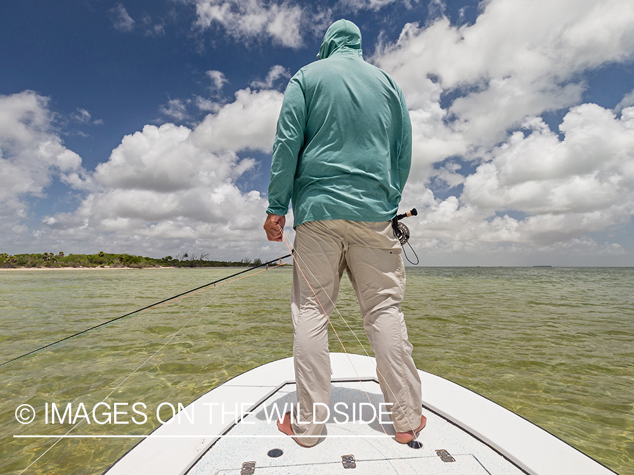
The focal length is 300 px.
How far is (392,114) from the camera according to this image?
1771 mm

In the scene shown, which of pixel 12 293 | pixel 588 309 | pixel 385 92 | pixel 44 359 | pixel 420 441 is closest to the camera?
pixel 420 441

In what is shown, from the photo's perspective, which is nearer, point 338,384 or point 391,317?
point 391,317

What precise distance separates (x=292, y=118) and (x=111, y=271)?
162 ft

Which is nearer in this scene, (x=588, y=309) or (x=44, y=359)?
(x=44, y=359)

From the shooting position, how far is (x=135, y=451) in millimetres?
1364

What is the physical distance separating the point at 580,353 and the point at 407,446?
4.17 metres

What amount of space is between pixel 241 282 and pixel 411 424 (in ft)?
58.9

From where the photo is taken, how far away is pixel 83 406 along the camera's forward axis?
259 centimetres

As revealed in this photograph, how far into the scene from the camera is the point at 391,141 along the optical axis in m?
1.77

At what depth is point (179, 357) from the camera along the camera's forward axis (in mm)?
3820

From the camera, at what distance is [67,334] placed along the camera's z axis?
4.91 metres

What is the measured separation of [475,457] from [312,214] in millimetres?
1360

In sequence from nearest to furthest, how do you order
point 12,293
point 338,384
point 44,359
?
1. point 338,384
2. point 44,359
3. point 12,293

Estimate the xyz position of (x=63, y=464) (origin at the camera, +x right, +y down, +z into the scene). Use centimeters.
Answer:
(-158, 142, 188)

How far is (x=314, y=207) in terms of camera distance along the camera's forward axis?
157 centimetres

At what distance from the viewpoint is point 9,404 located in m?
2.65

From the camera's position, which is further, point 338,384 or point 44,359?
point 44,359

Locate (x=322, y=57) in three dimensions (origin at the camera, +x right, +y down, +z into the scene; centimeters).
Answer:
(4, -122, 200)

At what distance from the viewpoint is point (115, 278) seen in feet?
74.1

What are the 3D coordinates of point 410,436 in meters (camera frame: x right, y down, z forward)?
(0.47, 0.99, 1.47)

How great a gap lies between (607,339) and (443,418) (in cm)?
524

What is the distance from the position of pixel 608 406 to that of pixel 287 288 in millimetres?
13406
